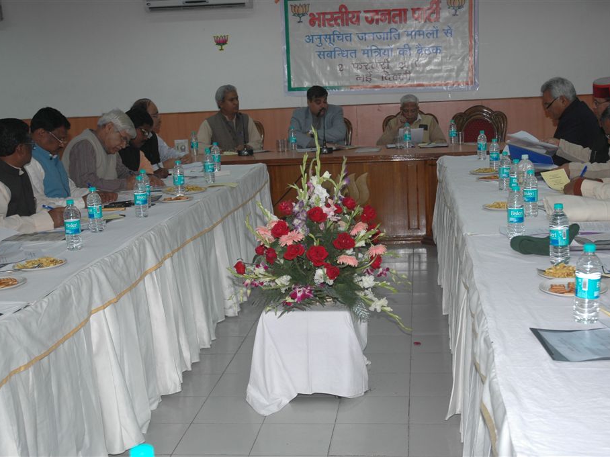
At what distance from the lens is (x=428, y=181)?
609 centimetres

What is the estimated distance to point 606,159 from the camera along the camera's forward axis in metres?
4.87

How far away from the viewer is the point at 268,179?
614cm

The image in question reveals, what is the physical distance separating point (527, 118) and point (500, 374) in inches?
277

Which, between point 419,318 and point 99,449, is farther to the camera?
point 419,318

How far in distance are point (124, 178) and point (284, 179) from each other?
1829 mm

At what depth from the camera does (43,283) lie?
2380mm

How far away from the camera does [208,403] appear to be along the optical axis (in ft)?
10.4

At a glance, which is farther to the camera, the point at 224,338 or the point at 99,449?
the point at 224,338

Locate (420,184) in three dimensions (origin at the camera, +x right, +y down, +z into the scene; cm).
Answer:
(103, -39, 613)

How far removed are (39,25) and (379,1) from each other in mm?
4119

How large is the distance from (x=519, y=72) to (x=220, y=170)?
163 inches

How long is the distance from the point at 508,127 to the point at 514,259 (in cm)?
601

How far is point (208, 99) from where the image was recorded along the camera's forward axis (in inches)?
330

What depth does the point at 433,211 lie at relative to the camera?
19.7 feet

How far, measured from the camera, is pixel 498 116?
285 inches

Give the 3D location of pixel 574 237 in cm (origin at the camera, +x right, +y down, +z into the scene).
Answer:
(99, 3, 251)

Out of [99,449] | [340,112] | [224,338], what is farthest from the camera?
[340,112]

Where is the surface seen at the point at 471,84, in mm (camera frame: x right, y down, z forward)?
(1948, -1685, 8012)

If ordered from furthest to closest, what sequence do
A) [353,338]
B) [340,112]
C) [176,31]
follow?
[176,31] > [340,112] > [353,338]

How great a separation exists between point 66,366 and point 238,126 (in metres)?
4.95

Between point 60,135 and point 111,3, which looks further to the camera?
point 111,3

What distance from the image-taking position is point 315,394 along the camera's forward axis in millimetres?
3162
